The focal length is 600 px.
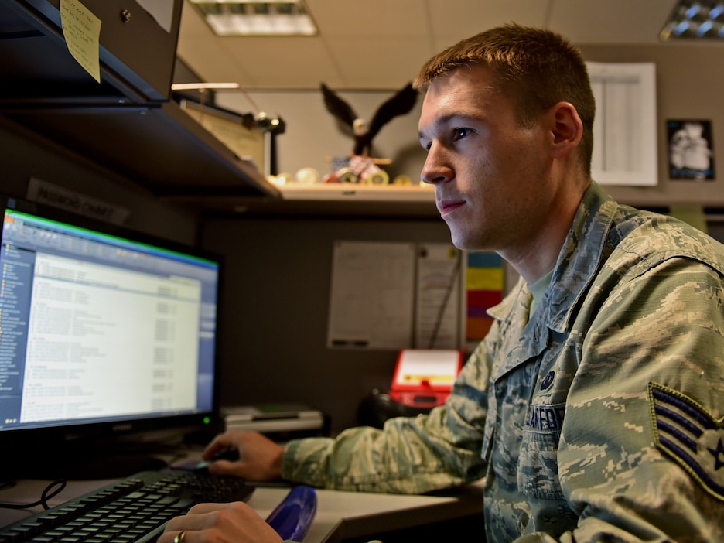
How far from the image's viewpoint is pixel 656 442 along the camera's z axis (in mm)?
486

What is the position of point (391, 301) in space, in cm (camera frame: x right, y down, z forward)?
(7, 7, 145)

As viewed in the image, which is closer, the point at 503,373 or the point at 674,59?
the point at 503,373

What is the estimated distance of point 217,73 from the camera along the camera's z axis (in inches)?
127

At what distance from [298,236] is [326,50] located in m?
1.76

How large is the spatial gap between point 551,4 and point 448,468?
7.14 feet

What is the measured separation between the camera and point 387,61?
3.04 metres

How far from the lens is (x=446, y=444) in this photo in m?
0.97

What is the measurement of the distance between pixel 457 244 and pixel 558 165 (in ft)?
0.58

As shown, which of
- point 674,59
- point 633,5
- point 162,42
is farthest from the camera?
point 633,5

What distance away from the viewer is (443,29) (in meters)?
2.68

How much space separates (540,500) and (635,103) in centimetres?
91

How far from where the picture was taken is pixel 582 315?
66cm

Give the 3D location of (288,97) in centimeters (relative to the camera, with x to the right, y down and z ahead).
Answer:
(-19, -45, 156)

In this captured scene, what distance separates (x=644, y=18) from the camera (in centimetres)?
261

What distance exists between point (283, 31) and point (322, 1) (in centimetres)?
38

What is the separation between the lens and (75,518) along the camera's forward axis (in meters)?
0.62

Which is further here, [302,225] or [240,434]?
[302,225]

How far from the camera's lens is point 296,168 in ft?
5.01

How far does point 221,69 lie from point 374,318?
224 cm

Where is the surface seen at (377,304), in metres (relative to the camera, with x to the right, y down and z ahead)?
(0.04, 0.08, 1.45)

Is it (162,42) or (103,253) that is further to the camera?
(103,253)

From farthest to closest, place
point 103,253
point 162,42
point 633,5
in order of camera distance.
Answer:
1. point 633,5
2. point 103,253
3. point 162,42
